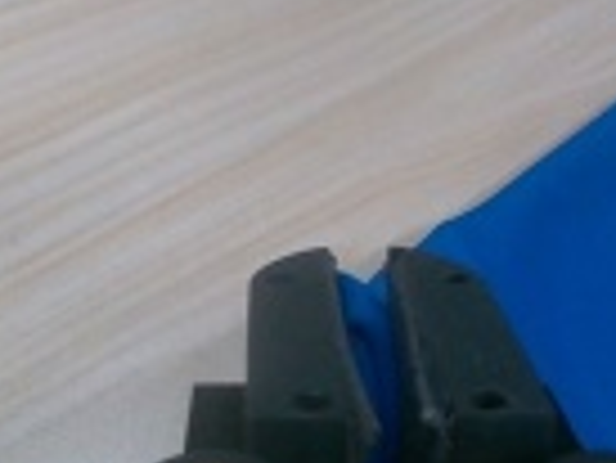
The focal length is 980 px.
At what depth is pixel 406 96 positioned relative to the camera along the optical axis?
0.237 m

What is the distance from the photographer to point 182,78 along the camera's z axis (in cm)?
22.2

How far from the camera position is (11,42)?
0.711 feet

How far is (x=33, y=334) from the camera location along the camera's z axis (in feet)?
0.551

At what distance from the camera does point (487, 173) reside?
0.740ft

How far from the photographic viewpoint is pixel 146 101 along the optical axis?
0.703ft

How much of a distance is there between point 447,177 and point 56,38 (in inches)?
3.69

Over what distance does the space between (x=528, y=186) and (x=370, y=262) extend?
45mm

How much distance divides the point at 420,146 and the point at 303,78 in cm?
3.2

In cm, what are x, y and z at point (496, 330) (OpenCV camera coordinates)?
(1.8, 1.0, 9.5)

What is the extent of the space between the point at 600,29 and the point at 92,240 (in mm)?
163

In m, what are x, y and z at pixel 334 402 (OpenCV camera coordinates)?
(0.002, 0.015, 0.083)

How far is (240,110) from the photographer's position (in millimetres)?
219

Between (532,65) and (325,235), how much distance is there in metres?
0.091

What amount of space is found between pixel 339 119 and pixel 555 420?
0.499 feet

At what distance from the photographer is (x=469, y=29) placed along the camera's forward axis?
26.2cm

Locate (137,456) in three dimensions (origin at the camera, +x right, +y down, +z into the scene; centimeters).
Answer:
(-2.8, 3.7, 15.7)

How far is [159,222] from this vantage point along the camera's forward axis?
0.629ft
